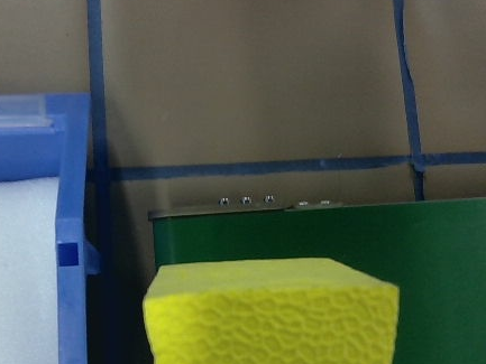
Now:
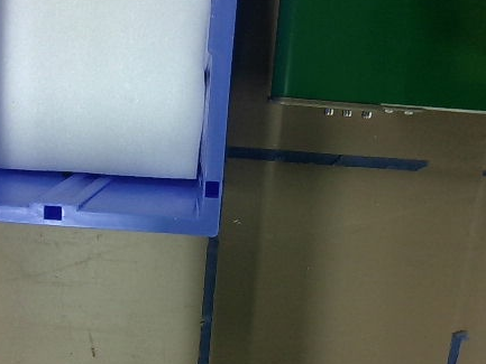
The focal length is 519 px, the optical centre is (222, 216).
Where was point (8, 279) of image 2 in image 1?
out of view
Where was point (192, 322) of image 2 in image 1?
out of view
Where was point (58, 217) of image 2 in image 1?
out of view
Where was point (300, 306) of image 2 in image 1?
out of view
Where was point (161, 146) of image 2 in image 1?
out of view
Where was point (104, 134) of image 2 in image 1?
out of view
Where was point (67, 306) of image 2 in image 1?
out of view
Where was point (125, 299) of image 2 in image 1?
out of view
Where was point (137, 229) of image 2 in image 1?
out of view
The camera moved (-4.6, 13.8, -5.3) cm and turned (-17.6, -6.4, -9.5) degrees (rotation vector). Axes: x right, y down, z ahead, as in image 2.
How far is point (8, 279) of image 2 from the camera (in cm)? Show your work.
In image 1: out of view, so can't triangulate
Estimated depth ~ 46.7 cm
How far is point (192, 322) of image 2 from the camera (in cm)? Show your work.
In image 1: out of view, so can't triangulate
Estimated depth ~ 48.1 cm
